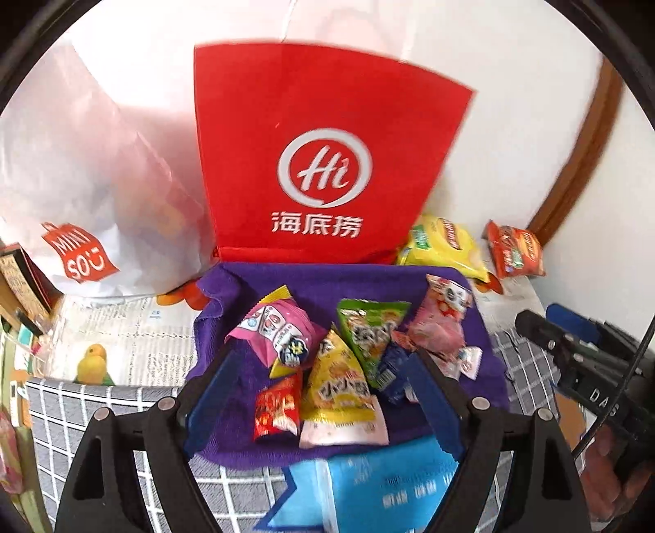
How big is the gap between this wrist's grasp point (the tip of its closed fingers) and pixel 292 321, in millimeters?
85

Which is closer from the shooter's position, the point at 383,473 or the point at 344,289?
the point at 383,473

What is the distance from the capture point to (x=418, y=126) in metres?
0.175

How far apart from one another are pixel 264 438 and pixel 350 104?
0.952ft

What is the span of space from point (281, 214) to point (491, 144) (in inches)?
14.97

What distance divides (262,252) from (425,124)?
22.2cm

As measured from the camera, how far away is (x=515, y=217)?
45.6 cm

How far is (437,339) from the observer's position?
24.7 cm

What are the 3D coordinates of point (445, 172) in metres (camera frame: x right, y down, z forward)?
(0.205, -0.188, 0.357)

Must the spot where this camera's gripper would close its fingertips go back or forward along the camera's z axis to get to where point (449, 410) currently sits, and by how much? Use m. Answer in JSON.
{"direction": "back", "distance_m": 0.060}

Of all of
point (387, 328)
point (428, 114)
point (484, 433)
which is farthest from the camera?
point (387, 328)

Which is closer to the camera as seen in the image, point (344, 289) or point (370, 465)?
point (370, 465)

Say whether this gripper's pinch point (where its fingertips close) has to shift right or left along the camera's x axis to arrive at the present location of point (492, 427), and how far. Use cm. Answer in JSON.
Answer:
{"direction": "right", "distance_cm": 5.3}

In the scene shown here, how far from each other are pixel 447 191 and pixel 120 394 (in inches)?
22.00

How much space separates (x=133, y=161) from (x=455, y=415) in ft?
0.933

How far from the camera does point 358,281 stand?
0.320 metres

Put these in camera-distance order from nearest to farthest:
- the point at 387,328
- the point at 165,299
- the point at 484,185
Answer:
the point at 387,328, the point at 165,299, the point at 484,185

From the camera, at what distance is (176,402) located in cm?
6.8

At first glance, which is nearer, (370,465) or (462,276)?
(370,465)

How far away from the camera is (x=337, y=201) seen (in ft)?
0.795

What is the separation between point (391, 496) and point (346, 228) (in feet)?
0.862

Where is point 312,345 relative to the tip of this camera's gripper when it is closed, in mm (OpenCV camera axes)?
(-10, 19, 88)

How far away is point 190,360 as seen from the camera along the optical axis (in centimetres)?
23.9

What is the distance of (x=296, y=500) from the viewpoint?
17.0 centimetres

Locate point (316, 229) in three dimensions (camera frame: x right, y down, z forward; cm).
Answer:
(-0.8, -6.0, 26.9)

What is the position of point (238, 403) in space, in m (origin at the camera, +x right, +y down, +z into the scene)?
(-0.079, 0.110, 0.207)

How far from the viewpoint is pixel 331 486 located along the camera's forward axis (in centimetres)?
14.4
